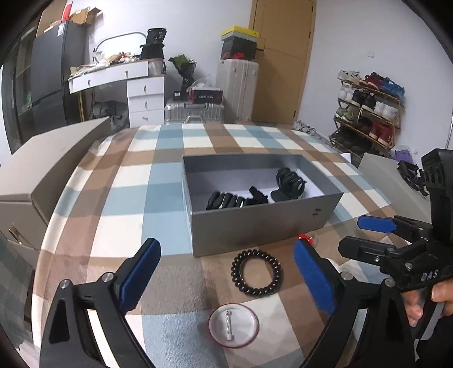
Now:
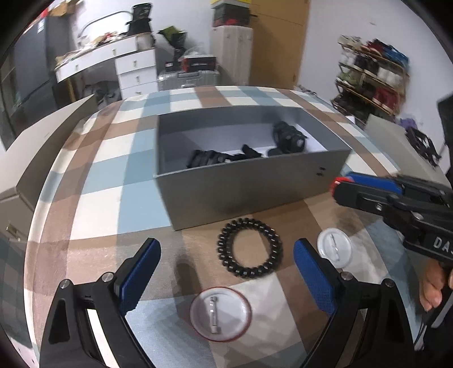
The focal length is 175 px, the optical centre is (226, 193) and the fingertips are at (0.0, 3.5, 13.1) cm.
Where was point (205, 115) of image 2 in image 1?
[222, 160]
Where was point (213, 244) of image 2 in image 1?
[228, 269]
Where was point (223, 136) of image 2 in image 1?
[236, 178]
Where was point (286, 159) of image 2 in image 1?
[289, 204]
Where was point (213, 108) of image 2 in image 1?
[229, 154]
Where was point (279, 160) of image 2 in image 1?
[283, 205]
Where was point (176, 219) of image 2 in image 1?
[197, 249]
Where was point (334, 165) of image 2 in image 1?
[328, 206]
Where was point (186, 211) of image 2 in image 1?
[207, 243]
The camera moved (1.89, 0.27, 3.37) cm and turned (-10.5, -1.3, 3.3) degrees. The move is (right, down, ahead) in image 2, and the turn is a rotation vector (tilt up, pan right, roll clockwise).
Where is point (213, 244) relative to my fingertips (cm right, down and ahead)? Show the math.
In image 1: (228, 269)
Lens distortion: small
With the camera's turn undone = (228, 269) rotated by (10.5, 1.3, -3.3) degrees = (235, 233)
Shift in x = 235 − 213 = 22 px
Pixels from centre = 235 − 226 = 9 px
Depth = (focal length × move right − pixels from centre × move ahead) / shift = (175 × 1.89 − 9 × 3.37) / 22 = (330.75 − 30.33) / 22 = 300.42 / 22 = 13.7 cm
Right of the camera = (x − centre x) × depth / focal length = (213 − 226) × 13.7 / 175 = -1.0 cm
Down from the camera = (y − centre y) × depth / focal length = (244 − 193) × 13.7 / 175 = 4.0 cm
Offset = (right, down, depth) − fingertips = (-1.0, 4.0, 13.7) − (0.0, 3.5, 13.1) = (-1.0, 0.5, 0.6) cm
Between the fingers? yes
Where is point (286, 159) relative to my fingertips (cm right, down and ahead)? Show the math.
In image 1: (289, 204)
Lens distortion: small
With the camera's turn undone = (289, 204) rotated by (10.5, 1.3, -3.3) degrees = (294, 168)
Shift in y = 168 − 159 = 9 px, too small to triangulate
Depth ≈ 12.0 cm
Right of the camera ≈ 4.3 cm
Down from the camera ≈ -2.5 cm
Offset = (right, down, depth) − fingertips = (4.3, -2.5, 12.0) − (0.0, 3.5, 13.1) = (4.3, -6.0, -1.1) cm
Between the fingers? no
